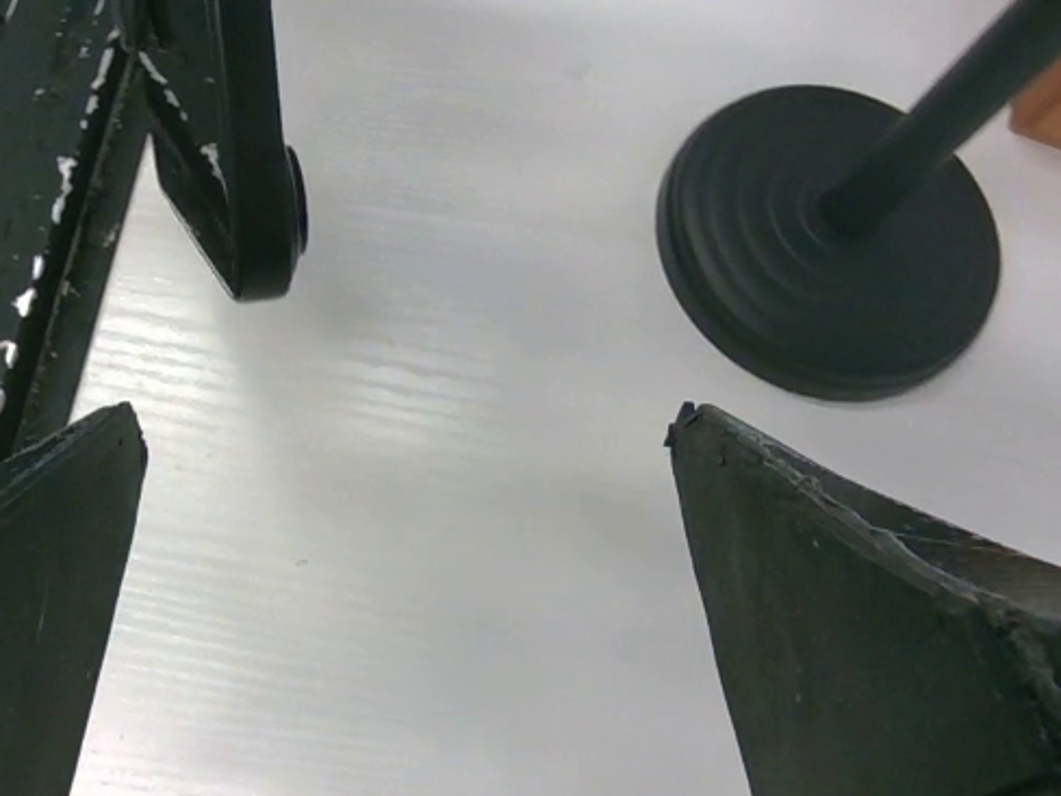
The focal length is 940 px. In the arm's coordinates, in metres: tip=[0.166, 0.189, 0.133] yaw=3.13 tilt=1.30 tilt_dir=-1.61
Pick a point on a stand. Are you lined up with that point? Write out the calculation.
Stand: pixel (825, 228)
Where the gripper would land if it went straight down: (369, 557)
Offset right in the picture ≈ 0.144 m
Offset up in the picture ≈ 0.103 m
Picture right, in the arm's axes = (cos(yaw), sin(yaw)) = (cos(3.13), sin(3.13)) = (-1.000, 0.012)
Picture up, in the arm's axes = (-sin(yaw), cos(yaw)) = (-0.012, -1.000)
Move = offset right × picture right + offset up × picture up = 0.144 × (-1.000, 0.012) + 0.103 × (-0.012, -1.000) = (-0.145, -0.101) m
Target = tip + move = (0.166, 0.189) + (-0.145, -0.101) = (0.021, 0.088) m
Distance to move = √((-0.145)² + (-0.101)²) = 0.177 m
Lined up (within 0.02 m)? 0.177 ≥ 0.02, so no
